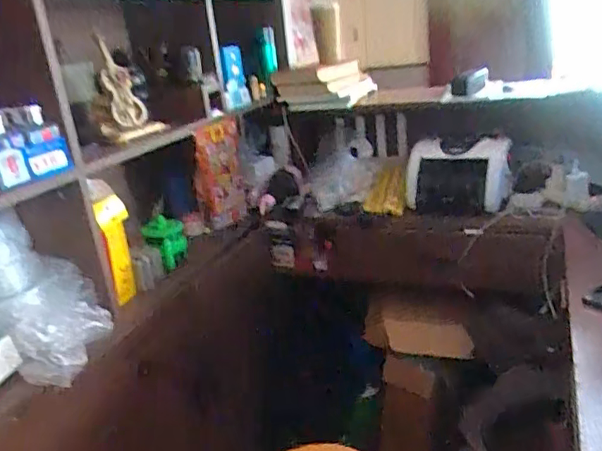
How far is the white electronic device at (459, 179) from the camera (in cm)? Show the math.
Edge pixels: (405, 174), (511, 174)
Actual size ≈ 29.4 cm
Size in the image = 511 − 405 = 106 px
Focal length ≈ 550 px
Depth = focal length × actual size / size in the image = 550 × 29.4 / 106 = 152.5 cm
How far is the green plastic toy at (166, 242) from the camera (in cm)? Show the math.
Edge pixels: (152, 216), (182, 260)
Actual size ≈ 12.2 cm
Size in the image = √((182 − 152)² + (260 − 216)²) = 53 px
Depth = focal length × actual size / size in the image = 550 × 12.2 / 53 = 126.6 cm
